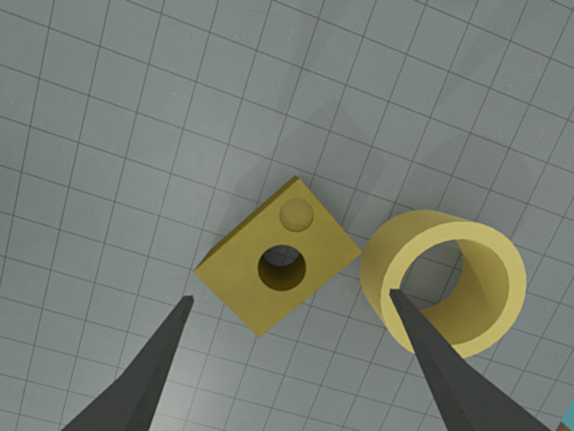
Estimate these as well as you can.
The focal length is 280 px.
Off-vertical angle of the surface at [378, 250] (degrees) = 0°
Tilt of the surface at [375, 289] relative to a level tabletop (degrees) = 90°
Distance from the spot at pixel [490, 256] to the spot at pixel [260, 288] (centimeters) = 16.1 centimeters
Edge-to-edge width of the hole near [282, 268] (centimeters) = 3.2 centimeters
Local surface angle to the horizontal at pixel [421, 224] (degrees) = 90°
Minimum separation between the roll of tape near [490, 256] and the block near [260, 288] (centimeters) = 1.9 centimeters
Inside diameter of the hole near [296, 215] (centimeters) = 2.2 centimeters
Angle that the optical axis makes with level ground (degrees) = 80°
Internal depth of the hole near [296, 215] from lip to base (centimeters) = 0.3 centimeters
